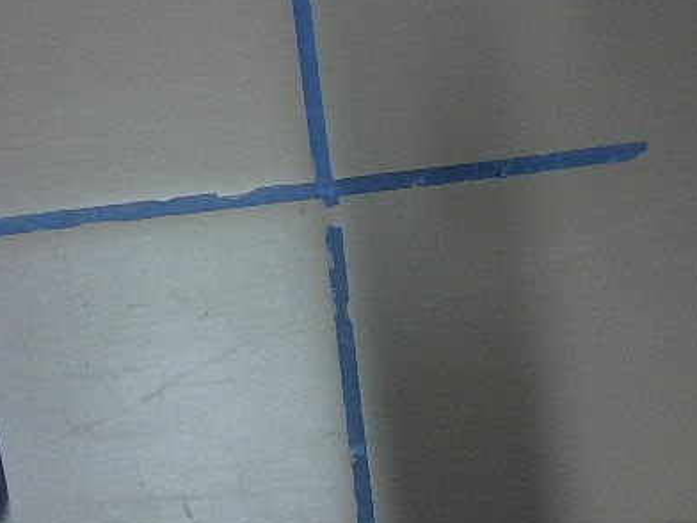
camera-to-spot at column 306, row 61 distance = 0.47 meters.
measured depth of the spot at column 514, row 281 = 0.48 meters.
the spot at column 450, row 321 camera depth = 0.48 meters.
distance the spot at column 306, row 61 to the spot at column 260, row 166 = 0.06 meters.
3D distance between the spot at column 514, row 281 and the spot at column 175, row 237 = 0.20 meters.
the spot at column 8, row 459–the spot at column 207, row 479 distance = 0.12 meters.
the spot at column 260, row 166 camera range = 0.47 meters.
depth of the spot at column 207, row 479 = 0.49 meters.
